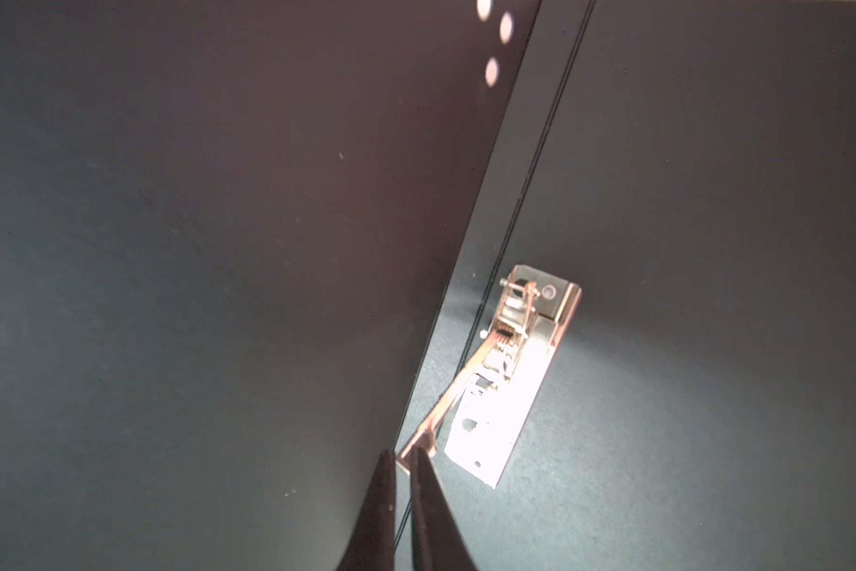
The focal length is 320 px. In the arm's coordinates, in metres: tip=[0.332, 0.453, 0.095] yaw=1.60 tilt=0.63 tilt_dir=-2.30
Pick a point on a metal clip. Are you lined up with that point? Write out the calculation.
Metal clip: at (512, 376)
Spot straight below the gripper: (466, 386)
Error right in the picture ≈ 0.022 m
Error up in the picture ≈ 0.007 m
Picture right, in the arm's axes = (cos(yaw), sin(yaw)) = (cos(1.60), sin(1.60)) = (-0.029, 1.000)
Picture up, in the arm's axes = (-sin(yaw), cos(yaw)) = (-1.000, -0.029)
Move = error right × picture right + error up × picture up = 0.022 × (-0.029, 1.000) + 0.007 × (-1.000, -0.029) = (-0.008, 0.022) m
Target = tip + move = (0.332, 0.453) + (-0.008, 0.022) = (0.324, 0.475) m
Distance to move = √((-0.008)² + 0.022²) = 0.023 m
Lined up (within 0.02 m)? 0.023 ≥ 0.02, so no
